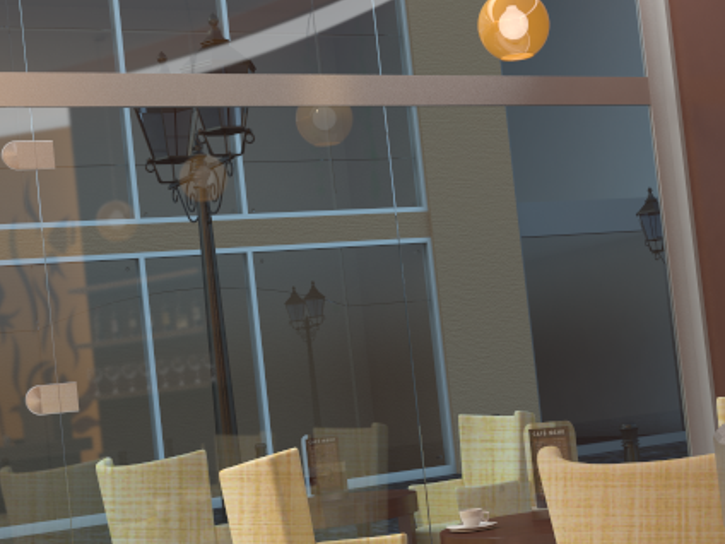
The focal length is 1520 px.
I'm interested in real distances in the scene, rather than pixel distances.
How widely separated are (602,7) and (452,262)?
163 centimetres

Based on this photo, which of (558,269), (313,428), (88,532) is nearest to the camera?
(88,532)

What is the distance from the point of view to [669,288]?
767cm

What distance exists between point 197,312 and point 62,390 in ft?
2.20

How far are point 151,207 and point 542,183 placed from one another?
2.00 m

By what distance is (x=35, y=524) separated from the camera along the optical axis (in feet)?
20.1

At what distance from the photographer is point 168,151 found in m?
6.57

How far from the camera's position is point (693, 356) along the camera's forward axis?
7.68 m

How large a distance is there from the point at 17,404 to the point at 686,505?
3825 mm

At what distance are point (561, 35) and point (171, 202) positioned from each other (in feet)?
7.40

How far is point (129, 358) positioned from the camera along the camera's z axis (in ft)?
20.9

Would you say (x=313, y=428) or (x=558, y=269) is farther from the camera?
(x=558, y=269)

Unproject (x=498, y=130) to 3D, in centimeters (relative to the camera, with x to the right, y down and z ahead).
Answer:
(66, -68, 733)

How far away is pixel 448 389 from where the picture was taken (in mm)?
7033

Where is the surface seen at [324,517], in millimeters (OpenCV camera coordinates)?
(-169, 1083, 6681)

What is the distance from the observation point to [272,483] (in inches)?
186

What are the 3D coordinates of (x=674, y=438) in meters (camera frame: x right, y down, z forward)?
(1.58, 0.84, 7.58)

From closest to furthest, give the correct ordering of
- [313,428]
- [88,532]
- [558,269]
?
[88,532], [313,428], [558,269]

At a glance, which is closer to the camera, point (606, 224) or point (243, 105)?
point (243, 105)

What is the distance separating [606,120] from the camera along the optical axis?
762 centimetres

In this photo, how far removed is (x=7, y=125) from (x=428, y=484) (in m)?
2.43

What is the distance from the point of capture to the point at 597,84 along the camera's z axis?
761 centimetres
